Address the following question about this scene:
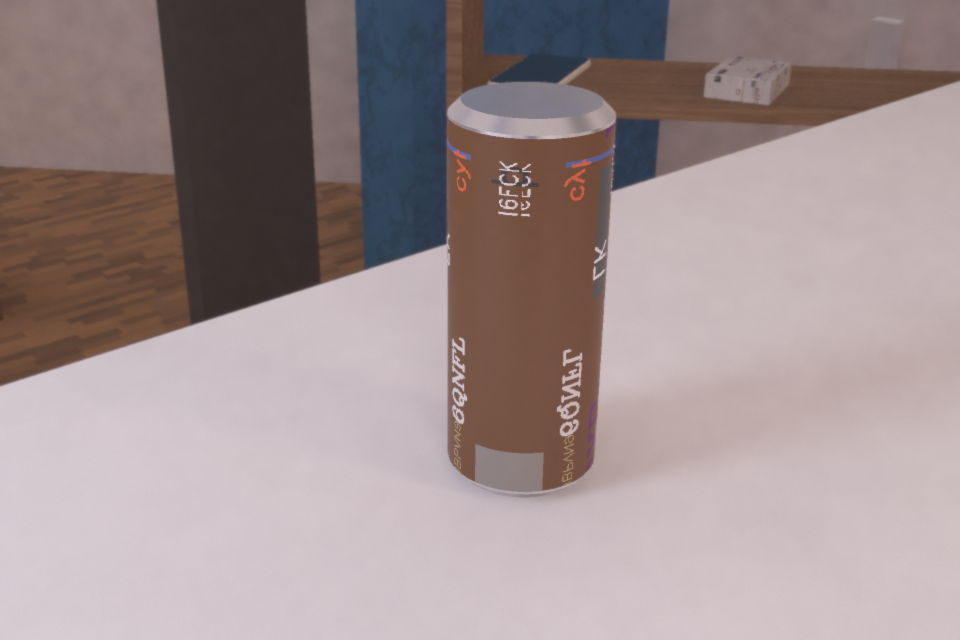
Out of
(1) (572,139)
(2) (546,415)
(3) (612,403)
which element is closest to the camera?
(1) (572,139)

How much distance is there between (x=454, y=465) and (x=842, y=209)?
0.36 m

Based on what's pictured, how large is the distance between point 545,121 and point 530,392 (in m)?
0.09

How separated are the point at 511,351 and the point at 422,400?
0.10 meters

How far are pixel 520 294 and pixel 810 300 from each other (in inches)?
9.40

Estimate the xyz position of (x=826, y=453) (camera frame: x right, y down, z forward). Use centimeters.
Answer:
(12.8, 4.9, 42.9)

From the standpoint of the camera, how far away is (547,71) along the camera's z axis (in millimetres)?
1311

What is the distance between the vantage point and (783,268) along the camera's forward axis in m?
0.59

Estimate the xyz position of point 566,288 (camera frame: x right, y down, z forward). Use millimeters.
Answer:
(27, -10, 365)

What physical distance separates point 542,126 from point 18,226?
8.217 feet

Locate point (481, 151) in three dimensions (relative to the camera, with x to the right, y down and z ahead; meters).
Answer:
(0.000, -0.051, 0.349)

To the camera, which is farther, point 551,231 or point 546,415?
point 546,415

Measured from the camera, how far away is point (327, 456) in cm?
42.3

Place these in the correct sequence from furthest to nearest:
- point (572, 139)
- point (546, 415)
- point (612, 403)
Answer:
1. point (612, 403)
2. point (546, 415)
3. point (572, 139)

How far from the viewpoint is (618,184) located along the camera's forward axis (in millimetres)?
2355

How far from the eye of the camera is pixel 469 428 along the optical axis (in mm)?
393

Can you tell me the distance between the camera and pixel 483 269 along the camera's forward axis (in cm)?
36.4

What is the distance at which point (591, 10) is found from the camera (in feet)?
7.00

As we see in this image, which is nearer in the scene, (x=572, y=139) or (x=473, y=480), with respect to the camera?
(x=572, y=139)

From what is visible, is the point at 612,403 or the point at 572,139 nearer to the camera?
the point at 572,139

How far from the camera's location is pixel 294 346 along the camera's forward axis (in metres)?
0.50

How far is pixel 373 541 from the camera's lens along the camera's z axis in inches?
14.85

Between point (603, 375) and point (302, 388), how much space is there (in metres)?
0.12
